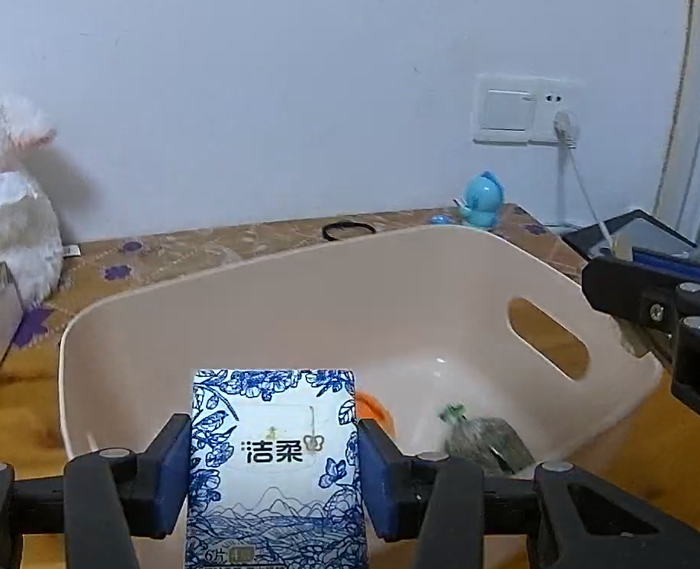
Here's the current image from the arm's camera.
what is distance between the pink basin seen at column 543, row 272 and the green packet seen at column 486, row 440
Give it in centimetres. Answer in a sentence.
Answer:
Measured point to point, the pink basin seen at column 543, row 272 and the green packet seen at column 486, row 440 are 11.6 centimetres apart.
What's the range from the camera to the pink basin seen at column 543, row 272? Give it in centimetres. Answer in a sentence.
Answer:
The pink basin seen at column 543, row 272 has a depth from the camera of 36.2 centimetres.
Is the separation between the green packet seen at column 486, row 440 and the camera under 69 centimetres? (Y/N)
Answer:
Y.
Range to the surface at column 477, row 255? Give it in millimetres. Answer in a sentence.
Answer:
In camera coordinates, the surface at column 477, row 255 has a depth of 402 millimetres.
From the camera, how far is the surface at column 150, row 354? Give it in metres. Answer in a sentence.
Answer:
From the viewpoint of this photo, the surface at column 150, row 354 is 0.326 metres away.
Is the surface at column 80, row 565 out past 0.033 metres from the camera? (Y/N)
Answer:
Y.
